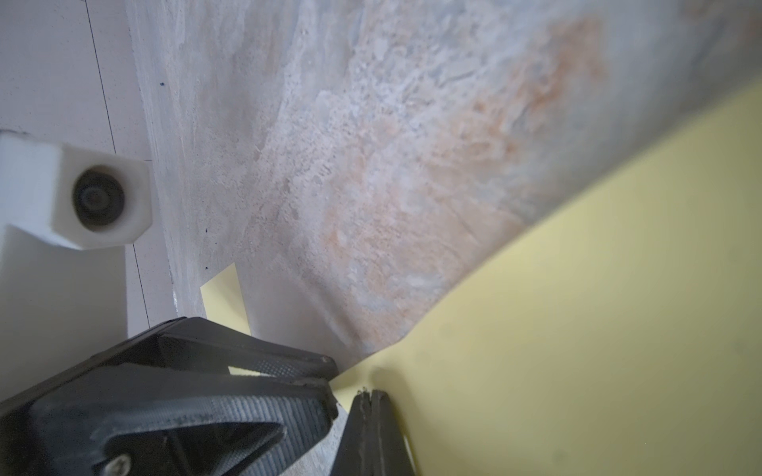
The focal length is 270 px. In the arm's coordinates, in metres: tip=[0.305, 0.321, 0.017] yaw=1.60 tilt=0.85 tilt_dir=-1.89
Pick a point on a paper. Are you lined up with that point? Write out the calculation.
Paper: at (578, 330)
Going straight down, the gripper lands at: (381, 397)
Gap right in the picture ≈ 0.052 m
Gap up in the picture ≈ 0.045 m
Picture right, in the arm's axes = (cos(yaw), sin(yaw)) = (cos(1.60), sin(1.60)) = (-0.029, 1.000)
Picture up, in the arm's axes = (-sin(yaw), cos(yaw)) = (-1.000, -0.029)
Move = gap right × picture right + gap up × picture up = 0.052 × (-0.029, 1.000) + 0.045 × (-1.000, -0.029) = (-0.047, 0.051) m
Target = tip + move = (0.305, 0.321) + (-0.047, 0.051) = (0.258, 0.372) m
Distance to move = √((-0.047)² + 0.051²) = 0.069 m
Lined up (within 0.02 m)? 0.069 ≥ 0.02, so no
